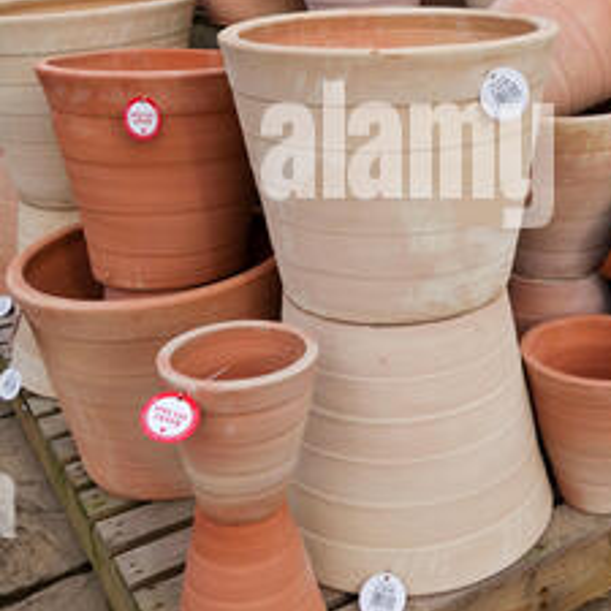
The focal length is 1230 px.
What distance separates the small terracotta pot located at [598, 405] from the camera in cm?
The distance from the camera to the small terracotta pot located at [598, 405] is 156cm.
